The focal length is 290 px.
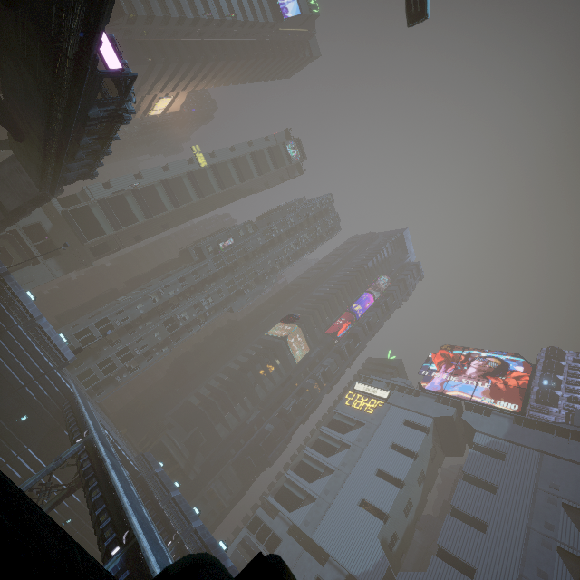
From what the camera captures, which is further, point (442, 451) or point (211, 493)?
point (442, 451)

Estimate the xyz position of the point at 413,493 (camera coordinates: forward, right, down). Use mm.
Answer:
(52844, 22541, 37073)

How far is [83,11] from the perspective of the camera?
10.4 metres

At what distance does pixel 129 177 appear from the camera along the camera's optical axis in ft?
181

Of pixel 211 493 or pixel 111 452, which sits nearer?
pixel 111 452

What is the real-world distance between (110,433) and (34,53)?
127 feet

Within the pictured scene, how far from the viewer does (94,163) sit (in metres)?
25.2

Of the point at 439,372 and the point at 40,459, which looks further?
the point at 439,372

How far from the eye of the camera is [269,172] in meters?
74.0

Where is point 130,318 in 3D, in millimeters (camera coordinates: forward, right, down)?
(50594, -27748, 4980)

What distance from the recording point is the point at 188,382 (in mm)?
68062

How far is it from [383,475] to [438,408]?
18108 millimetres

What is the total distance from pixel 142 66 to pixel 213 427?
7100cm

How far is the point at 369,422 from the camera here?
63.3 meters

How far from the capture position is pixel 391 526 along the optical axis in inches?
1868

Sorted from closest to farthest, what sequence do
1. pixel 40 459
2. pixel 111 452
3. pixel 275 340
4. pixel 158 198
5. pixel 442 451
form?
pixel 111 452, pixel 40 459, pixel 158 198, pixel 442 451, pixel 275 340

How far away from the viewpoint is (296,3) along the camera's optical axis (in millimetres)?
65188

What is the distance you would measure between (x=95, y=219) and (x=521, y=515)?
79.1 meters

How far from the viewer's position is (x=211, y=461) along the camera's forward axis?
196 feet

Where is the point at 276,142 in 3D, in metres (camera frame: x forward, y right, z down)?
(79.44, -3.60, -40.34)

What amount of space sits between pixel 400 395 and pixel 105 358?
6029 cm

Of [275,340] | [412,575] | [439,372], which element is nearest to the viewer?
[412,575]

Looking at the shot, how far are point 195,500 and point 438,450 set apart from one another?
1959 inches
